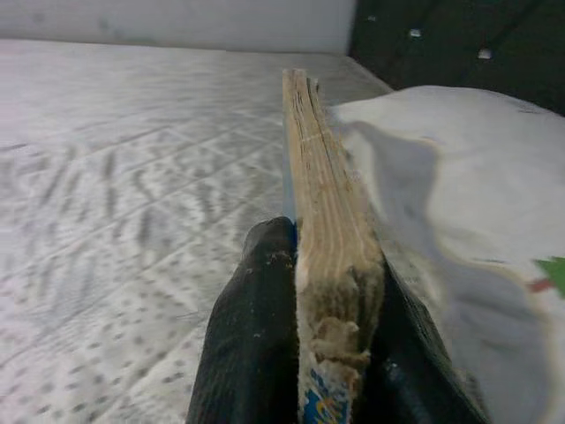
Compute the depth of point [223, 185] in camera coordinates. 57.2 cm
From the camera, how far is point [415, 266]? 45.4 cm
Find the depth of point [314, 213]. 6.9 cm
Depth comparison between point [548, 289] and point [423, 193]: which is farther? Point [423, 193]
Camera distance of point [202, 291]? 40.0 cm
Point [544, 341] — depth? 28.8 cm
distance point [223, 185] and point [415, 266] 30.8 cm
